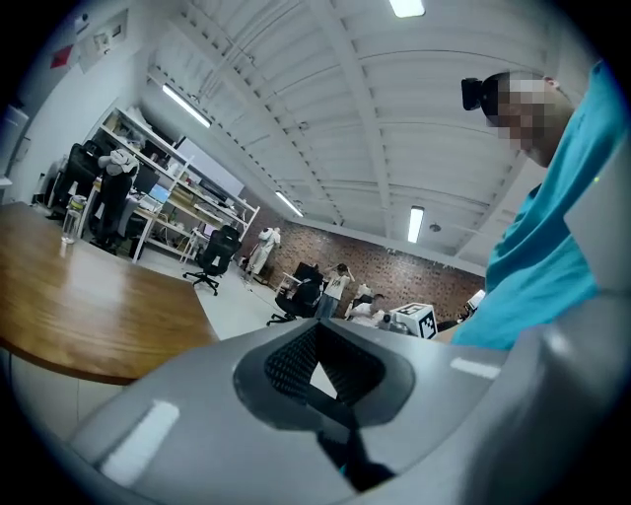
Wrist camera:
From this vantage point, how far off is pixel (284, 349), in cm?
approx. 7.0 cm
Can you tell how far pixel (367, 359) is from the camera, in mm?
approx. 63 mm
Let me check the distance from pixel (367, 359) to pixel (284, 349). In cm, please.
approx. 4.3 cm
